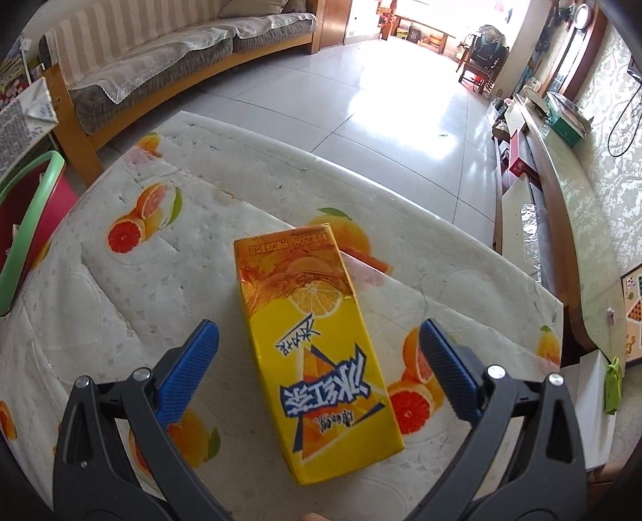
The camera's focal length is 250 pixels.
**Question:** Report the depth value at the fruit-print tablecloth located at <120, 289>. I need it in millimetres.
**Answer:** 138 mm

**Question:** Report the depth value at the yellow drink carton located at <313, 345>. I need it in millimetres.
**Answer:** 108 mm

**Question:** Report the depth value at the point at <253, 434>. I need it in millimetres.
**Answer:** 110 mm

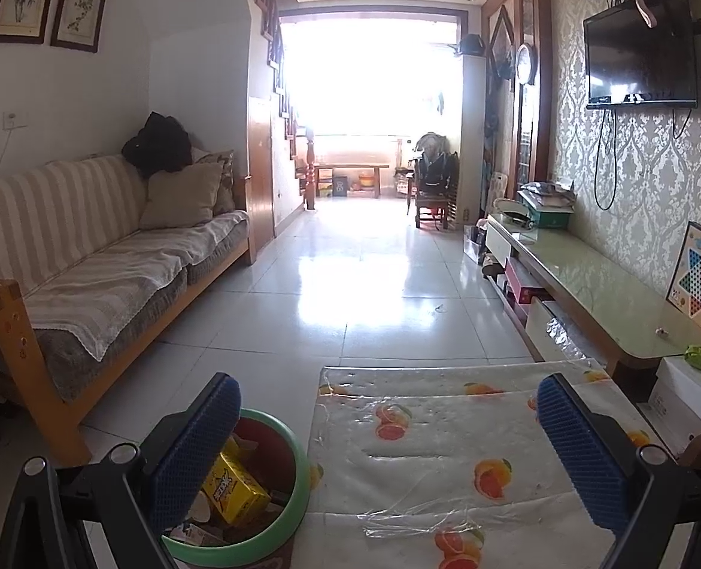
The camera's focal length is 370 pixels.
**Question:** Report the depth value at the table located at <419, 471>. I need it in millimetres.
**Answer:** 426 mm

**Question:** Report the depth value at the yellow carton located at <231, 492>. I need it in millimetres.
**Answer:** 373 mm

**Question:** Report the depth value at the point at <524, 276>. I need it in millimetres.
**Answer:** 1458 mm

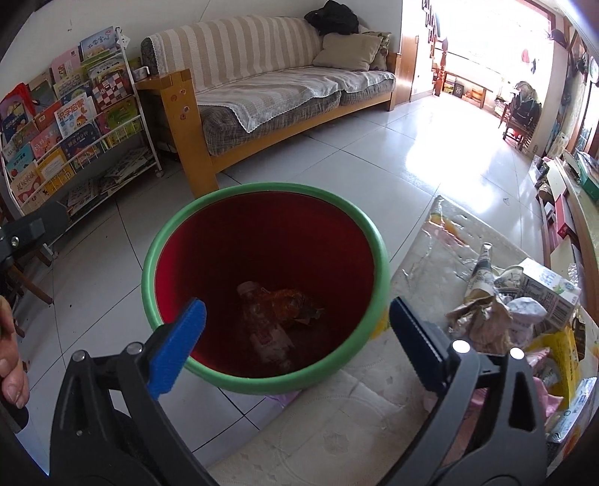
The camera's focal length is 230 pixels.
**Question:** Report the depth value at the orange wrapper located at <292, 303>. I need it in millimetres.
**Answer:** 369 mm

**Question:** Report the depth value at the table located at <337, 429>. I need it in millimetres.
**Answer:** 135 mm

**Question:** Report the depth value at the point at <474, 327>. I need it in millimetres.
**Answer:** 136 mm

